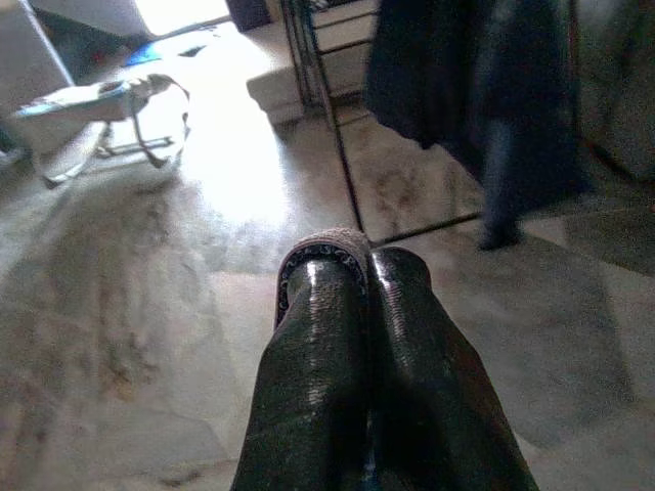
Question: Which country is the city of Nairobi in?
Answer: Nairobi is in Kenya.

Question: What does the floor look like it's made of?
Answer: It looks like polished stone or marble-style tile.

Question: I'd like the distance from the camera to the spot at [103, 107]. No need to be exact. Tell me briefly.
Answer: Depth: 129 centimetres.

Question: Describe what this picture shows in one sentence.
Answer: Two dark, shiny gripper fingers point out over a glossy floor, with dark clothing hanging on a metal rack ahead and a pale-framed seat-like item at the upper left near a bright light.

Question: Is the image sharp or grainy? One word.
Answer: Grainy

